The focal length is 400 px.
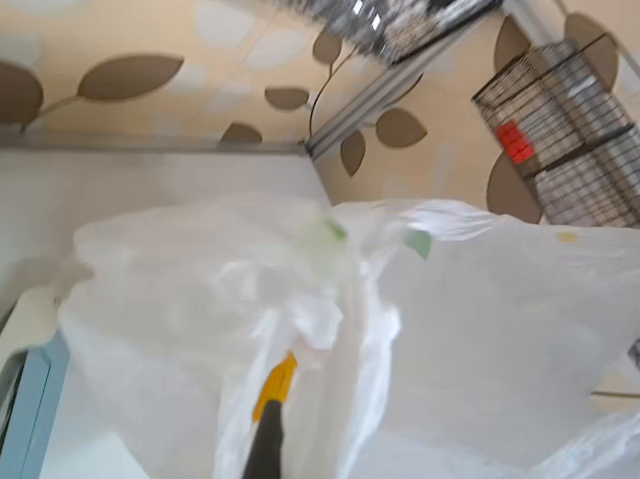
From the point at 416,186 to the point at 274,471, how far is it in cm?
68.2

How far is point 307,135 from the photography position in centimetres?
76.6

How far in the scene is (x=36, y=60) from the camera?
0.337 m

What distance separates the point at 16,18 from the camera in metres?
0.293

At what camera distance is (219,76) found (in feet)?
1.587

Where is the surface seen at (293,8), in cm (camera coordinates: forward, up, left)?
(20.7, 11.9, 1.5)

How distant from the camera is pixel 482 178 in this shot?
0.653 m

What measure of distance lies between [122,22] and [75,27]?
0.135ft

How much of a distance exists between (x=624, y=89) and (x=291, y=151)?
0.498 m

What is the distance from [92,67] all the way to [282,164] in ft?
1.179

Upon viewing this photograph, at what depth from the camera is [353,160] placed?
2.577 ft

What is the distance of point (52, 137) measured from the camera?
0.415m

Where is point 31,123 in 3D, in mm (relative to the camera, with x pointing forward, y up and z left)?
(399, 118, 315)

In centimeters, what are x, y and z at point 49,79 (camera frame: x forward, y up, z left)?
(36.2, 14.9, 26.9)

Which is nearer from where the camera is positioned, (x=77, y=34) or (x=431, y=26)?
(x=431, y=26)

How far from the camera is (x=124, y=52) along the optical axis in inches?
14.85

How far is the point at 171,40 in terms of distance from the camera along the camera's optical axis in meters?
0.393

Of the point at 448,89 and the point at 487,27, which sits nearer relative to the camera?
the point at 487,27

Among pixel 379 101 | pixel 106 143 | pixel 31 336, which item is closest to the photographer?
pixel 31 336

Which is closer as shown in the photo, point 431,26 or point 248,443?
point 248,443

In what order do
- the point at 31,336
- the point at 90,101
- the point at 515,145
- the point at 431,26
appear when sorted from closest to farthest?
the point at 431,26 < the point at 31,336 < the point at 90,101 < the point at 515,145

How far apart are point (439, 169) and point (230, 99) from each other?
372 mm
